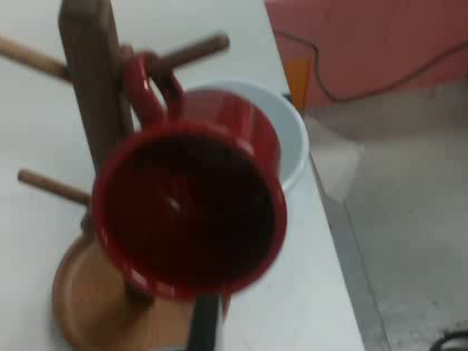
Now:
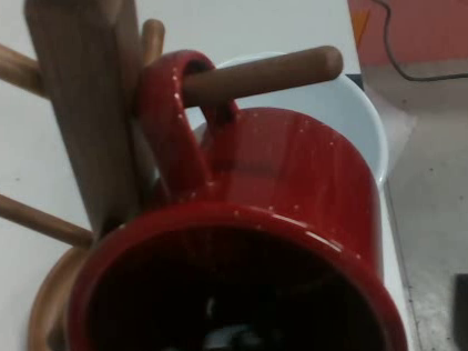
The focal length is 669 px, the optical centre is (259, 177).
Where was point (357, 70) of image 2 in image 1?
[287, 91]
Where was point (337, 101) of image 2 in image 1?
[269, 110]
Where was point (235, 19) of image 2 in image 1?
hidden
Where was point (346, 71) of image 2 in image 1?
[277, 92]
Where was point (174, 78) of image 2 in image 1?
[140, 64]
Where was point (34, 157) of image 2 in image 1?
hidden
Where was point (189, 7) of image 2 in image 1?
hidden
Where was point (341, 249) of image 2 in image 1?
[240, 143]
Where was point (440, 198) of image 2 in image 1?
[391, 212]
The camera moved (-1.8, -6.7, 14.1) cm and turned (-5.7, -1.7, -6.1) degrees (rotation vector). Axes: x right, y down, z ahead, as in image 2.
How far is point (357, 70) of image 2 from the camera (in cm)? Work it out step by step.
Match in image 1: (287, 91)
Lens distortion: small
Corrected for the turn = (287, 91) rotated by (5.7, 1.7, 6.1) degrees = (320, 27)
Disparity in y = 27 - 70 = -43 px
Pixels from centre = 27 - 177 = -150 px
Depth = (focal length * move down - pixels from centre * move ahead) / disparity = (669 * (-6.7) - (-150) * 14.1) / (-43) = (-4482.3 - (-2115)) / (-43) = -2367.3 / (-43) = 55.1 cm
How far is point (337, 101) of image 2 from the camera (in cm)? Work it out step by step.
Match in image 1: (269, 110)
Lens distortion: small
Corrected for the turn = (269, 110) rotated by (5.7, 1.7, 6.1) degrees = (300, 44)
Disparity in y = 44 - 101 = -57 px
Pixels from centre = 44 - 177 = -133 px
Depth = (focal length * move down - pixels from centre * move ahead) / disparity = (669 * (-6.7) - (-133) * 14.1) / (-57) = (-4482.3 - (-1875.3)) / (-57) = -2607 / (-57) = 45.7 cm
